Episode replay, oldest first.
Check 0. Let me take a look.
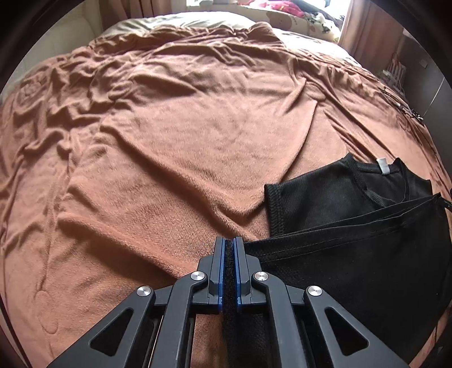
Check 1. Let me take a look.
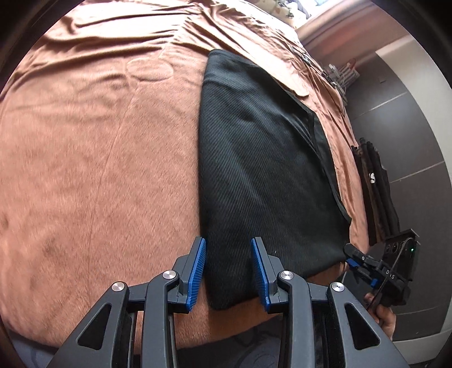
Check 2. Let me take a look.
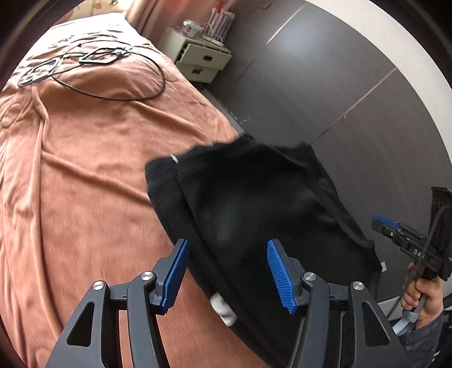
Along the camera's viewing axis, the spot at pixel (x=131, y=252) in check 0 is 4.4 inches out.
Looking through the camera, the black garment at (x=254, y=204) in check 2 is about 6.2 inches away.
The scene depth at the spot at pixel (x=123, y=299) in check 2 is 2.4 inches.
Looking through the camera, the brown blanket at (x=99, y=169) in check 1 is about 3.7 inches away.
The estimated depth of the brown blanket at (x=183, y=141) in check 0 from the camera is 7.3 inches.
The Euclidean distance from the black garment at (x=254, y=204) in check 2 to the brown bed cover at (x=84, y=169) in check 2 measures 8.0 inches.
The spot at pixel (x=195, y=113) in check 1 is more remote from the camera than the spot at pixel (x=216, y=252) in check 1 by 1.4 inches.
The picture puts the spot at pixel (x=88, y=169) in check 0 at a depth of 6.4 inches.
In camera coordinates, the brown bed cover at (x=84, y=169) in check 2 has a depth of 6.4 inches.
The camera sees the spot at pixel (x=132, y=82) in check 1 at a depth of 4.9 inches.
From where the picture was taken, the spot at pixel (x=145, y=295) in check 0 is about 2.4 inches away.
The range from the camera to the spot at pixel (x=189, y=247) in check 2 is 4.6 inches.
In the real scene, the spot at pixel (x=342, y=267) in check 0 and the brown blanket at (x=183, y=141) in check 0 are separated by 7.9 inches, point to point.
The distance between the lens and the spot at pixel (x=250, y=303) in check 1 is 5.0 inches.
